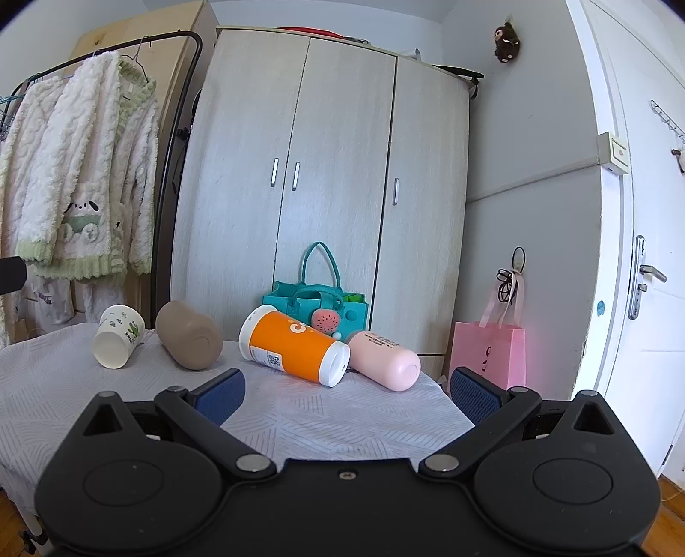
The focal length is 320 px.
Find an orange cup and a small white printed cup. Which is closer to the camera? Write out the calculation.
Orange cup: pixel (272, 339), depth ≈ 40.6 cm
Small white printed cup: pixel (122, 325), depth ≈ 33.7 cm
Compare the depths: 33.7 < 40.6
Closer to the camera: small white printed cup
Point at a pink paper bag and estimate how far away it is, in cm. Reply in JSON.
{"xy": [491, 348], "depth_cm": 86.8}
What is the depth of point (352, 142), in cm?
102.6
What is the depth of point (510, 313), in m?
0.853
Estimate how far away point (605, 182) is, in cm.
53.2
